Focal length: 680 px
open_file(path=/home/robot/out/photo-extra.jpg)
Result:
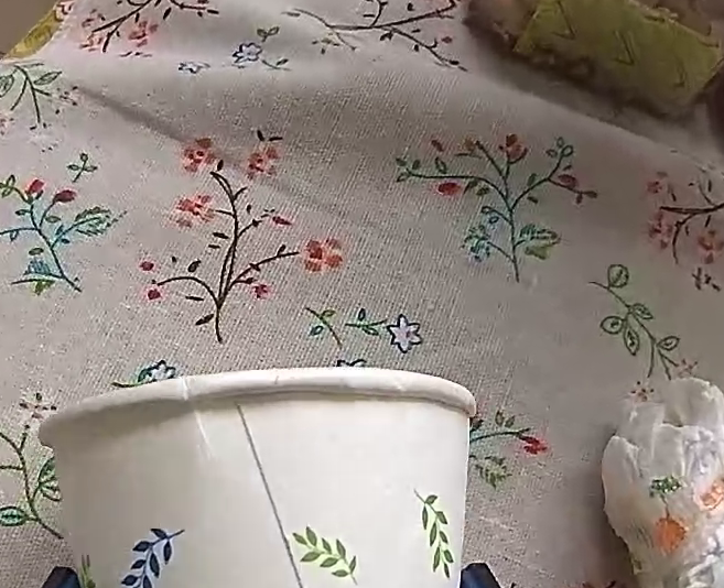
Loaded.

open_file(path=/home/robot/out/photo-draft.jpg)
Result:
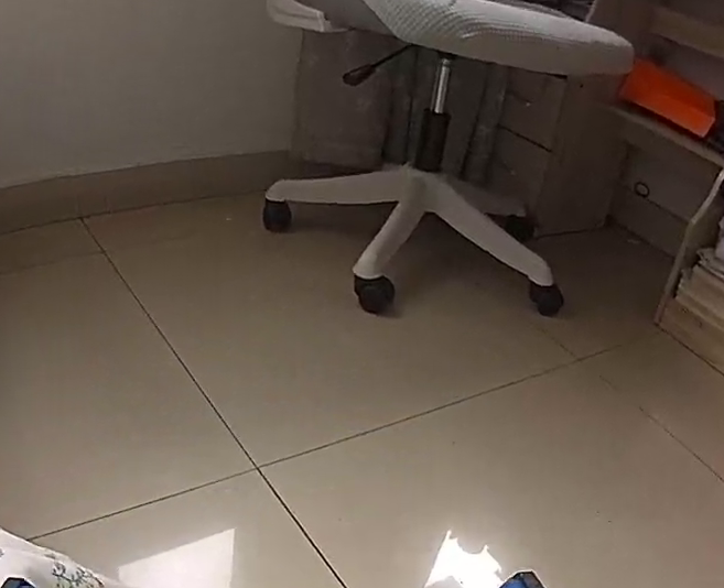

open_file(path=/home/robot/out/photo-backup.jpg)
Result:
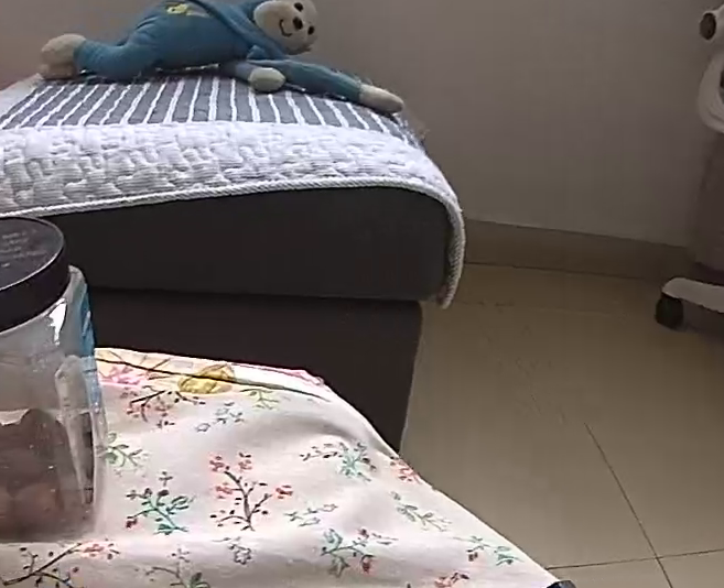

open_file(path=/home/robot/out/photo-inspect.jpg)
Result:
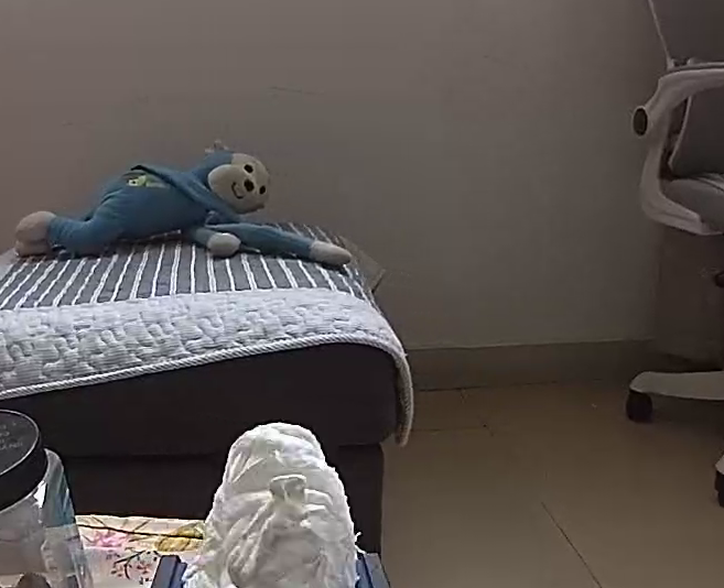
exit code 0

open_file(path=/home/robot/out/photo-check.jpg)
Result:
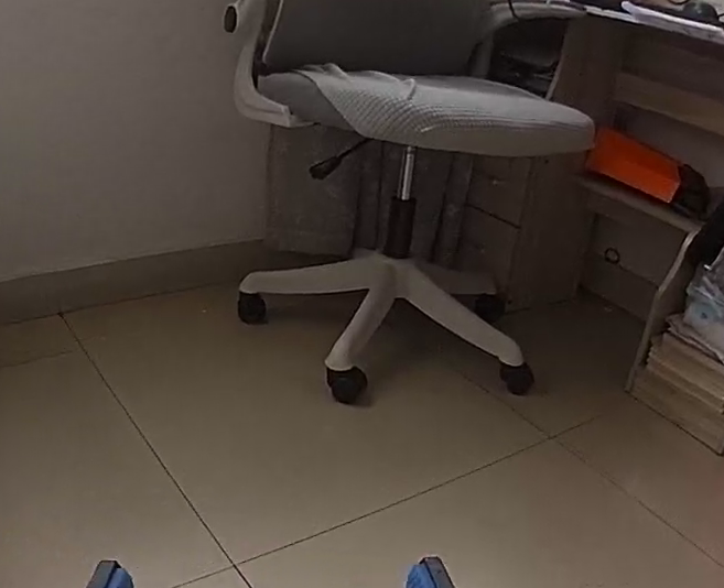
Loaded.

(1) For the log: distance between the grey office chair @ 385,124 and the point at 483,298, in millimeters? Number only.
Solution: 664
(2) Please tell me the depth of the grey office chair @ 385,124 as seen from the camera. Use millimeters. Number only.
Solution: 896
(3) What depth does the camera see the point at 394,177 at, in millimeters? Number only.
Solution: 1346
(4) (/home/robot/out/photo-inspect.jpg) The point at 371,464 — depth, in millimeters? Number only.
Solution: 693
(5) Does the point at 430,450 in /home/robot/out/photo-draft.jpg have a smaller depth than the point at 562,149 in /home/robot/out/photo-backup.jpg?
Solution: Yes
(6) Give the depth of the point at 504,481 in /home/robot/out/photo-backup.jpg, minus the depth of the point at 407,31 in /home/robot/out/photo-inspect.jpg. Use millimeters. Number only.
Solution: -378
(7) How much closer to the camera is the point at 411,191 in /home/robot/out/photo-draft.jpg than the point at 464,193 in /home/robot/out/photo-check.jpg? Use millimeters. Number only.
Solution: 310
